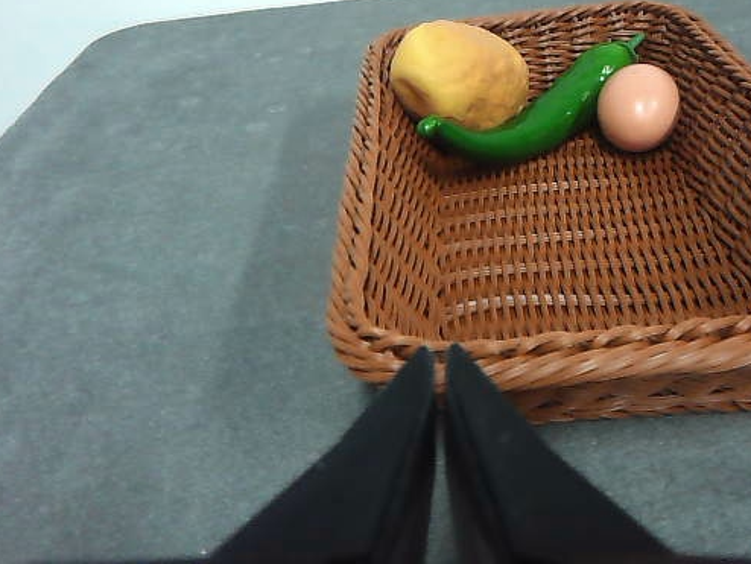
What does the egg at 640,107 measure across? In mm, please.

41 millimeters

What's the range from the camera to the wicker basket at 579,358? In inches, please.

7.7 inches

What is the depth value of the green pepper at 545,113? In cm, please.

38.1 centimeters

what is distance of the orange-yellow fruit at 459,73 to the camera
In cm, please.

34.9 centimeters

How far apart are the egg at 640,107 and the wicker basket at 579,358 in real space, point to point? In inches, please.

7.8 inches

